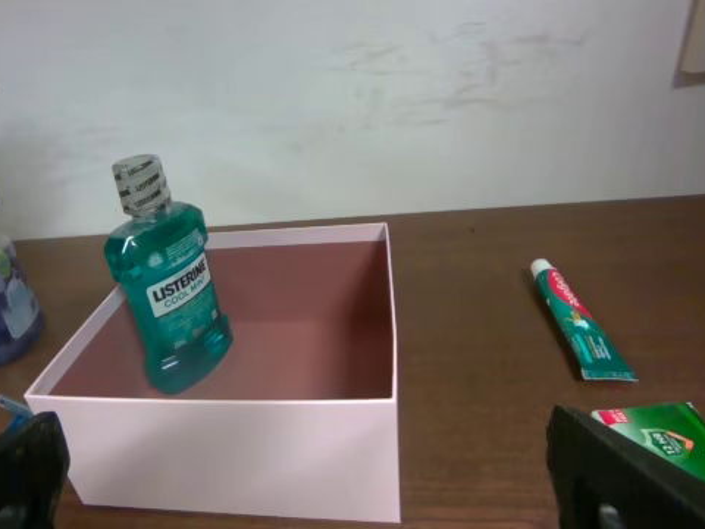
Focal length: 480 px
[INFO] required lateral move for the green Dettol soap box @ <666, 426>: Right.
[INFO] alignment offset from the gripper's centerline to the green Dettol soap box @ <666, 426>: Right 20.0 cm and down 11.5 cm.
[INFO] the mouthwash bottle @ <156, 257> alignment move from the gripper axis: Left 9.3 cm and down 5.8 cm.
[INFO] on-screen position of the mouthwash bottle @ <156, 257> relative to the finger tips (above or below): Above.
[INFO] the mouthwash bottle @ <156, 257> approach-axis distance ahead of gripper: 21.9 cm.
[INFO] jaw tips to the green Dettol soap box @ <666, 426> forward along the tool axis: 12.5 cm.
